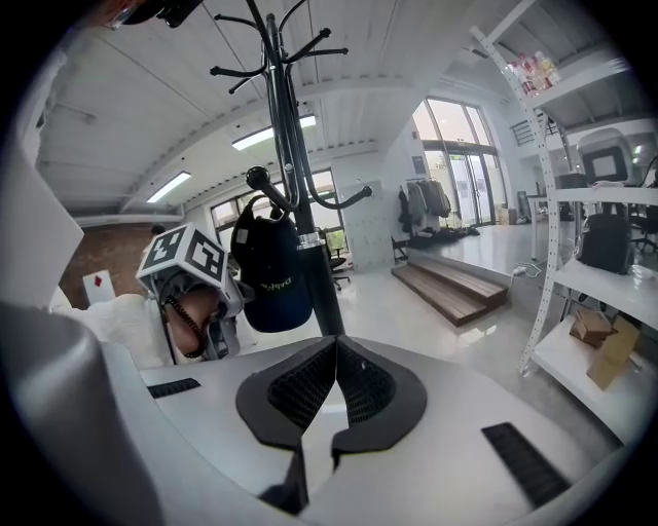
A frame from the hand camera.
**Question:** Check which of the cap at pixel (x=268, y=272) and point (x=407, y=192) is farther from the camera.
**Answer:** The farther one is point (x=407, y=192).

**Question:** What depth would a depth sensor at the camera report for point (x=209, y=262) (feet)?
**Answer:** That's 0.5 feet.

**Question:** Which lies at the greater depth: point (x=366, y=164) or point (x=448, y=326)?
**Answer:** Point (x=366, y=164) is the more distant one.

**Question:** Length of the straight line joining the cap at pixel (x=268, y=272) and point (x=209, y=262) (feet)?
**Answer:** Around 0.5 feet.

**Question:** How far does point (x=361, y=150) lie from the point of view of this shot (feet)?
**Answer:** Around 9.8 feet.

